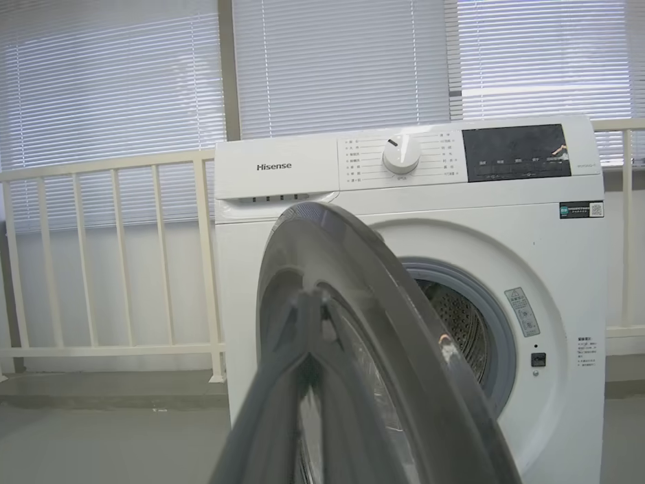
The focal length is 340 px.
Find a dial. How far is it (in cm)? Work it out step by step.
Pixel: (400, 154)
Opposite edges: (382, 155), (420, 155)
Size in pixels = 420 − 382 = 38 px
True size ≈ 5.3 cm
Depth = focal length × true size ÷ size in pixels = 340 × 5.3 ÷ 38 = 47.4 cm
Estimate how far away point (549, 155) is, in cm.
47.7
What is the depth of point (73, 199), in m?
1.333
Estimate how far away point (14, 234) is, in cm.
138.0
